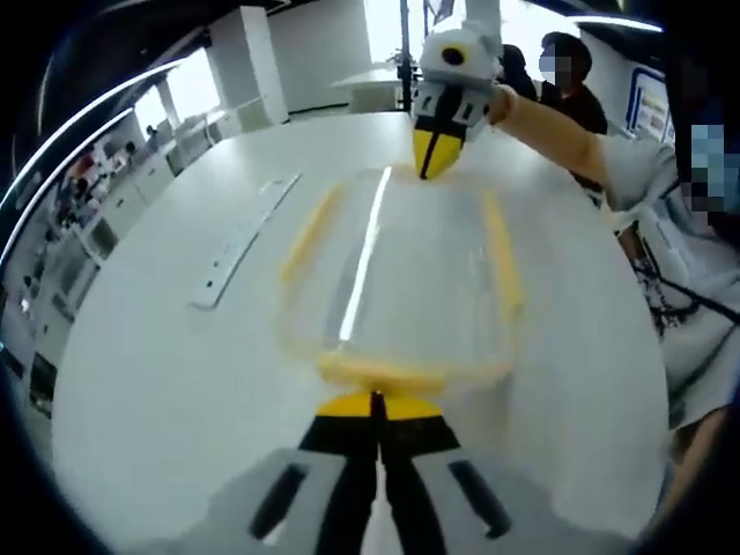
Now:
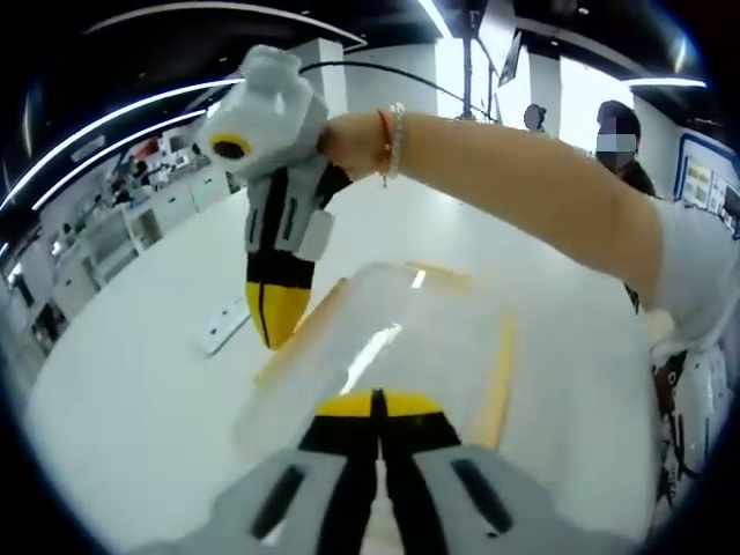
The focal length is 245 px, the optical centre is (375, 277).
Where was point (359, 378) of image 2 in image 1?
[368, 276]
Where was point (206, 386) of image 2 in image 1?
[218, 336]
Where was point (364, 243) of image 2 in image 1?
[334, 174]
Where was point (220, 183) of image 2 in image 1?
[163, 170]
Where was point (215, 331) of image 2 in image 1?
[211, 283]
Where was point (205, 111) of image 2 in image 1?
[132, 109]
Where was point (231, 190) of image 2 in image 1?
[175, 173]
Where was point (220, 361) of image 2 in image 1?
[225, 307]
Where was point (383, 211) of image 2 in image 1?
[342, 146]
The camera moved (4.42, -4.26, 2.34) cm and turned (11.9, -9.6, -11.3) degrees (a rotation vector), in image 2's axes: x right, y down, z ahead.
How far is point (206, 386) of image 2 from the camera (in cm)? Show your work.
Match in image 1: (218, 336)
Lens distortion: too large to triangulate
Estimated depth: about 20.1 cm
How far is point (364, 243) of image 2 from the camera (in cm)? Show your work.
Match in image 1: (334, 174)
Lens distortion: too large to triangulate
Estimated depth: about 41.2 cm
